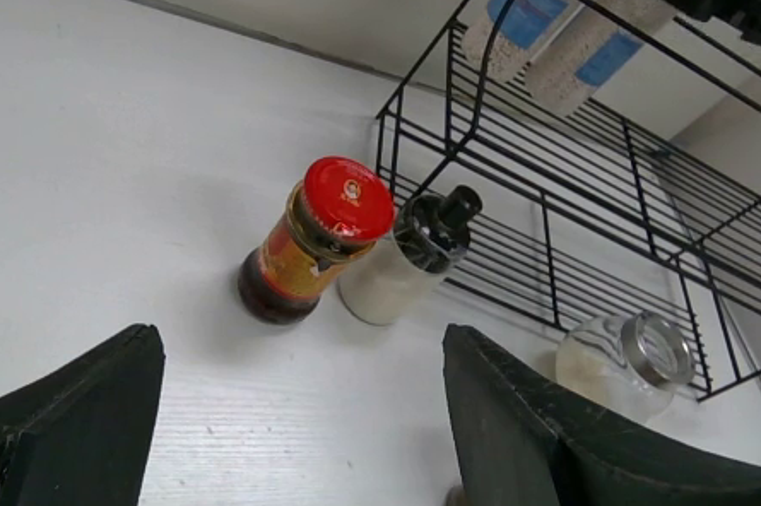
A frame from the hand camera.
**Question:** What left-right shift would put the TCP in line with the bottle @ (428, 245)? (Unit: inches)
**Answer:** right 3.1

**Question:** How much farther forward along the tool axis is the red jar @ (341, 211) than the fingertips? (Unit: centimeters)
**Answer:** 20.8

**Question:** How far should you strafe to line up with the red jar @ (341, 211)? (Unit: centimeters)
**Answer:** right 1.5

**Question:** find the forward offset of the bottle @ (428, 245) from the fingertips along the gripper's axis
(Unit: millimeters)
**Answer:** 234

